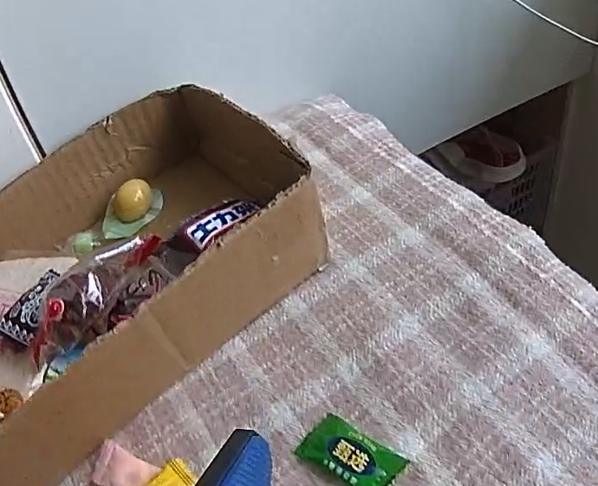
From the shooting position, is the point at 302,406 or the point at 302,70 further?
the point at 302,70

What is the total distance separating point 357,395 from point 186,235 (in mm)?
116

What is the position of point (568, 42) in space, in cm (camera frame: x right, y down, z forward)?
(30.8, -25.3, 55.3)

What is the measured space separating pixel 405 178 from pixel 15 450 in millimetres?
264

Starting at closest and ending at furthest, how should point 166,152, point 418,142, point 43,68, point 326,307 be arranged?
point 326,307 < point 43,68 < point 166,152 < point 418,142

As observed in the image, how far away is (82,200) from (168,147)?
2.82 inches

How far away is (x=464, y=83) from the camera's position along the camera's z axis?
0.522m

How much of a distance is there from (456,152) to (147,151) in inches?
18.50

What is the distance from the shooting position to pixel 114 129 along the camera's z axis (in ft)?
1.147

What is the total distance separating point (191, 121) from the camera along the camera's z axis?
370 mm

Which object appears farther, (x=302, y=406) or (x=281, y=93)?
(x=281, y=93)

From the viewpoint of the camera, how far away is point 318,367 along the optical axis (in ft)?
0.826

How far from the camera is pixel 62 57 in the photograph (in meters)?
0.314

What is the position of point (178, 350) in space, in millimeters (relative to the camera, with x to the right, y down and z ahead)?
(-59, 49, 248)

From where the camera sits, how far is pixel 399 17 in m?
0.433

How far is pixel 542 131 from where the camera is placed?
711 millimetres

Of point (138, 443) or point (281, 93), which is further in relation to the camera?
point (281, 93)

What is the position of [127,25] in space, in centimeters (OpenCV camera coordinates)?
(-12.2, -14.4, 32.7)

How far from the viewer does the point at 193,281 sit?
0.230m

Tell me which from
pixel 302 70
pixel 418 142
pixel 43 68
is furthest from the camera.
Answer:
pixel 418 142

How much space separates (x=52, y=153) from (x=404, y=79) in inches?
12.41

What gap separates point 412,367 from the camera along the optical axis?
0.238 m

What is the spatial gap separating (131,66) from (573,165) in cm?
63.3
